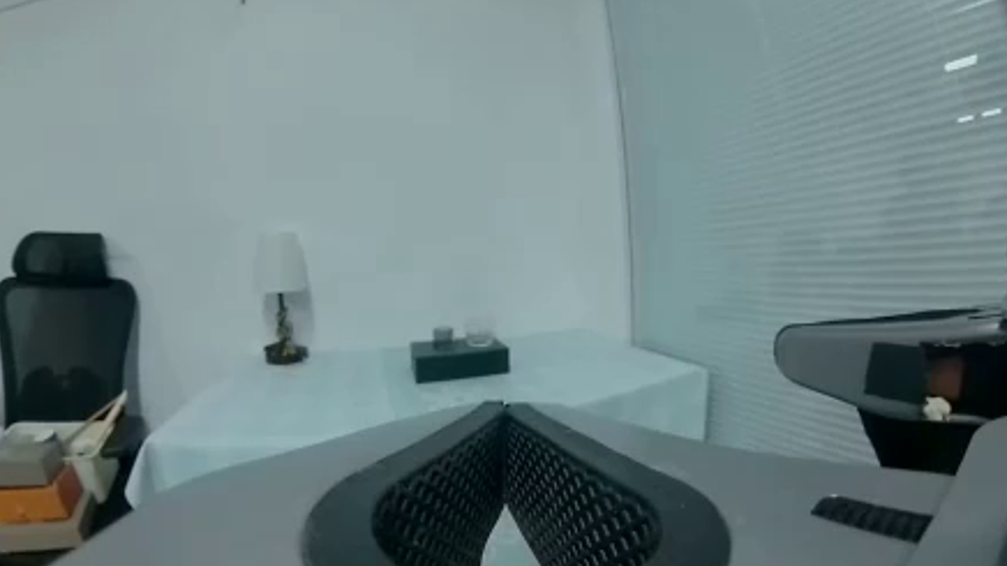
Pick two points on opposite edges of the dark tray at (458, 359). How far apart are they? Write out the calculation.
Real size: about 24.4 cm
Opposite edges: (411, 363), (508, 358)
Size in the image = sqrt((508 - 411)^2 + (363 - 358)^2) = 97 px
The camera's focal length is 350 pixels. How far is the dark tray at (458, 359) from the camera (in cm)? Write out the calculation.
Distance from the camera = focal length * real size / size in the image = 350 * 24.4 / 97 = 88.0 cm
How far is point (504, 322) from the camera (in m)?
1.251
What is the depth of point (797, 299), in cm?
61.1
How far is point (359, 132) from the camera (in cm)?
111.1
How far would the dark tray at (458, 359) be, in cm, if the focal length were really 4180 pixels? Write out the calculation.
Distance from the camera = focal length * real size / size in the image = 4180 * 24.4 / 97 = 1051.5 cm
